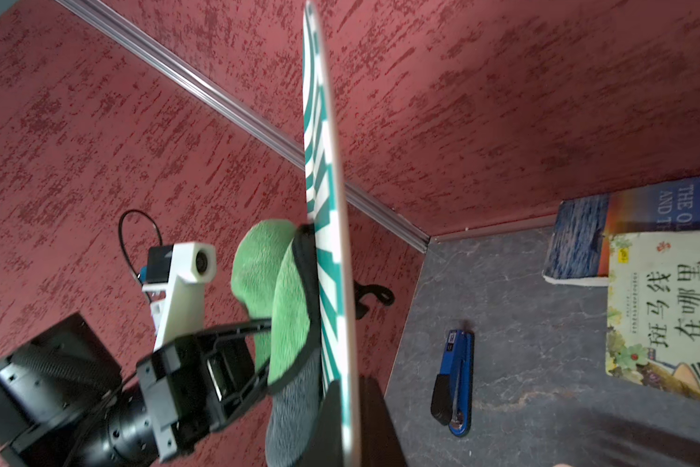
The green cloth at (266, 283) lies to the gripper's left.
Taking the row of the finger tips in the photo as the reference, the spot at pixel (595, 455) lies below it.
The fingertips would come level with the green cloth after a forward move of 5.2 inches.
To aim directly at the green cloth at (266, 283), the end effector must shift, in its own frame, down.
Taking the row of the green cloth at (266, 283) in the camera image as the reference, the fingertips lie below it.
